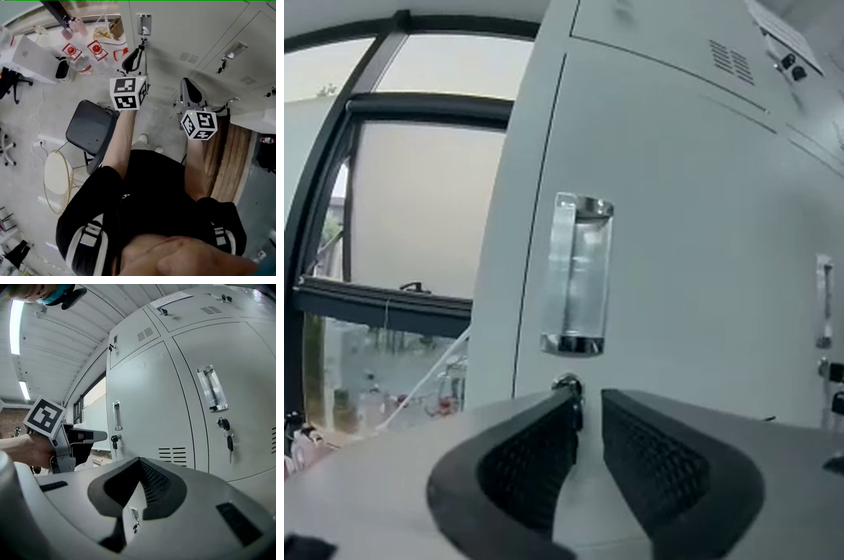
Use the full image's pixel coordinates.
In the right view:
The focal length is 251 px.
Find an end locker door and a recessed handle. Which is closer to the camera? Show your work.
End locker door: at (709, 233), depth: about 19.9 cm
Recessed handle: at (578, 276), depth: about 16.7 cm
Compare the depths: 16.7 < 19.9
Closer to the camera: recessed handle
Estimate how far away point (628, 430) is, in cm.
9.0
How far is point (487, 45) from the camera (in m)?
1.072
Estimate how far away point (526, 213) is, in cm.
16.5
